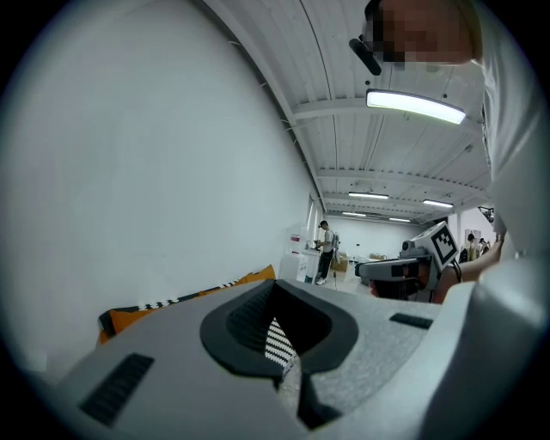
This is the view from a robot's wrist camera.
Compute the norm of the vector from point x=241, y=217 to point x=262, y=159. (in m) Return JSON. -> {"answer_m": 0.69}
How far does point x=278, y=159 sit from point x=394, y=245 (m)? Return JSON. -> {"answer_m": 6.03}
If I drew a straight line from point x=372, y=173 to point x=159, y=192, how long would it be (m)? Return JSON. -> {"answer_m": 3.84}
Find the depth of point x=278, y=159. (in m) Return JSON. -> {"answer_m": 1.65}
